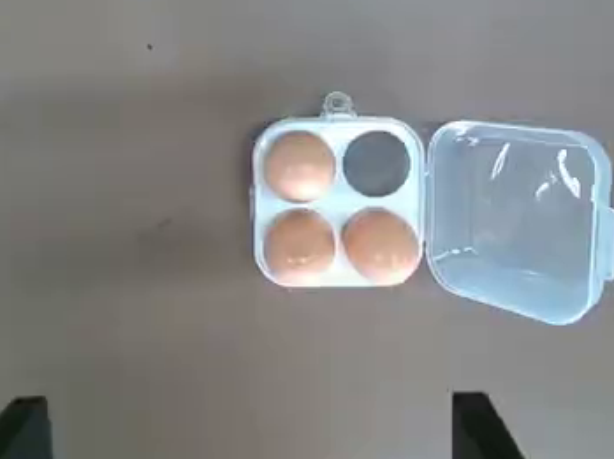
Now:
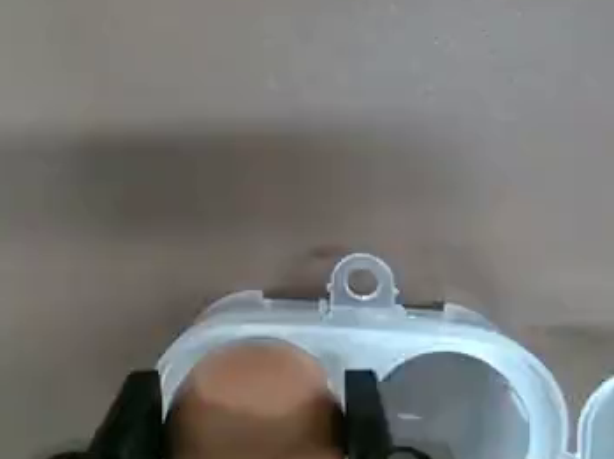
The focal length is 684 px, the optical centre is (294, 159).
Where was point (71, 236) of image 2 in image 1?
[205, 95]
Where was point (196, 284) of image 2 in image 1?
[264, 113]
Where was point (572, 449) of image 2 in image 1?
[427, 166]
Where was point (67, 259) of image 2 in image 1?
[204, 105]
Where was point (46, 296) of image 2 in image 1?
[195, 123]
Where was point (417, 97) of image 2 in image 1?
[360, 23]
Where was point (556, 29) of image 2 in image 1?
out of view
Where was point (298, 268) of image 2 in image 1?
[309, 103]
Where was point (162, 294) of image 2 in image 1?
[249, 119]
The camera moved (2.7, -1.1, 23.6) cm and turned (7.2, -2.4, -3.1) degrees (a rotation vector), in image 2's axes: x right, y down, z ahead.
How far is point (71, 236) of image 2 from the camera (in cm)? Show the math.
Same point in image 1: (205, 95)
Lens distortion: small
Corrected for the turn = (205, 95) rotated by (-7.2, 2.4, 3.1) degrees = (236, 177)
Disparity in x = 236 - 71 = 165 px
Pixels from centre = 236 - 294 = -58 px
Depth = (focal length · move right - pixels from centre · move ahead) / disparity = (684 · 2.7 - (-58) · 23.6) / 165 = (1846.8 - (-1368.8)) / 165 = 3215.6 / 165 = 19.5 cm
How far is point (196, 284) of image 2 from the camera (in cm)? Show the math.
Same point in image 1: (264, 113)
Lens distortion: small
Corrected for the turn = (264, 113) rotated by (-7.2, 2.4, 3.1) degrees = (293, 198)
Disparity in x = 293 - 196 = 97 px
Pixels from centre = 293 - 294 = -1 px
Depth = (focal length · move right - pixels from centre · move ahead) / disparity = (684 · 2.7 - (-1) · 23.6) / 97 = (1846.8 - (-23.6)) / 97 = 1870.4 / 97 = 19.3 cm
